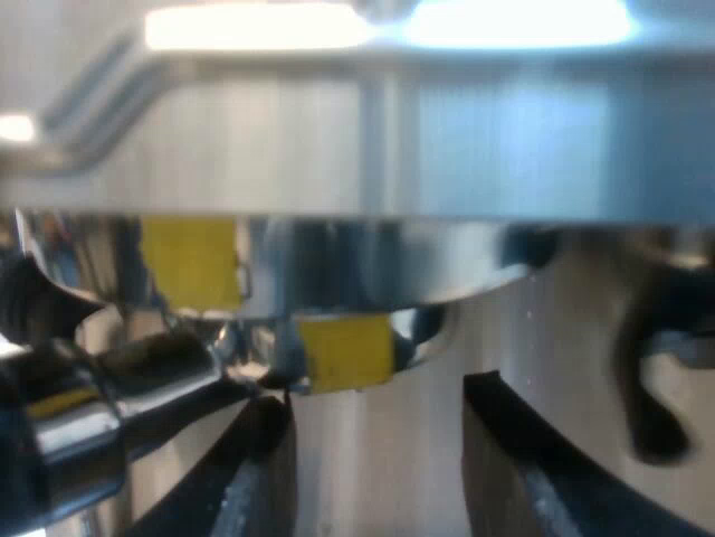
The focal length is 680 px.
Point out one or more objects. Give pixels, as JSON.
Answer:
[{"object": "machine", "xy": [391, 145]}]

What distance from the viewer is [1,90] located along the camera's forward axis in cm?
6.8
